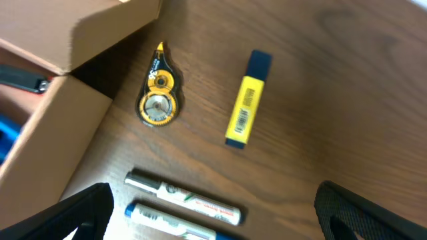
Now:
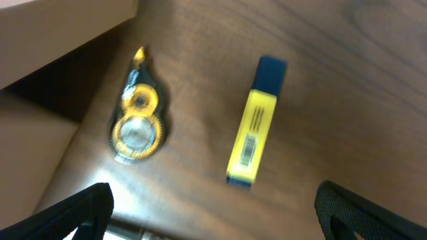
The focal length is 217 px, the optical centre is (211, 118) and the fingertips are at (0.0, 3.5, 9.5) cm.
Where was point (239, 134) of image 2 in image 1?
[235, 109]
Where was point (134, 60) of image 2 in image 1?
[156, 51]
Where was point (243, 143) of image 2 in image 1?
[237, 115]
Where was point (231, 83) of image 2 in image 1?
[230, 70]
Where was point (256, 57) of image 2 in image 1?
[249, 51]
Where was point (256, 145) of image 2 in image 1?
[248, 116]
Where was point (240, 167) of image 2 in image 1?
[236, 132]
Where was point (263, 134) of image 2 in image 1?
[254, 109]
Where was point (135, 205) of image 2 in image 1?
[155, 160]
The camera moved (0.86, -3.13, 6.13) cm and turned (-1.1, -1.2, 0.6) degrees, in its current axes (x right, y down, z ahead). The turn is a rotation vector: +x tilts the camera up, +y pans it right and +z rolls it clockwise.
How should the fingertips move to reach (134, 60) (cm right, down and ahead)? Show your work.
Match in image 1: (156, 51)
Lens distortion: small
Corrected for the turn = (156, 51) rotated by (1.1, 1.2, -0.6) degrees = (160, 47)
Disparity in x = 160 - 134 = 26 px
Pixels from centre = 160 - 211 = -51 px
Depth = (focal length * move right - pixels from centre * move ahead) / disparity = (217 * 0.86 - (-51) * 6.13) / 26 = (186.62 - (-312.63)) / 26 = 499.25 / 26 = 19.2 cm
Right of the camera = (x - centre x) * depth / focal length = (134 - 211) * 19.2 / 217 = -6.8 cm
Down from the camera = (y - centre y) * depth / focal length = (60 - 118) * 19.2 / 217 = -5.1 cm
From the fingertips = (right, down, depth) - fingertips = (-6.8, -5.1, 19.2) - (0.0, 3.5, 9.5) = (-6.8, -8.6, 9.7) cm
If I closed now, would that point be between the fingertips? no
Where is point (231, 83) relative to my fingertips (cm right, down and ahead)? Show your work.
Match in image 1: (230, 70)
Lens distortion: small
Corrected for the turn = (230, 70) rotated by (1.1, 1.2, -0.6) degrees = (234, 65)
Disparity in y = 65 - 83 = -18 px
Pixels from centre = 65 - 118 = -53 px
Depth = (focal length * move down - pixels from centre * move ahead) / disparity = (217 * (-3.13) - (-53) * 6.13) / (-18) = (-679.21 - (-324.89)) / (-18) = -354.32 / (-18) = 19.7 cm
Right of the camera = (x - centre x) * depth / focal length = (231 - 211) * 19.7 / 217 = 1.8 cm
Down from the camera = (y - centre y) * depth / focal length = (83 - 118) * 19.7 / 217 = -3.2 cm
From the fingertips = (right, down, depth) - fingertips = (1.8, -3.2, 19.7) - (0.0, 3.5, 9.5) = (1.8, -6.7, 10.2) cm
If I closed now, would that point be between the fingertips? no
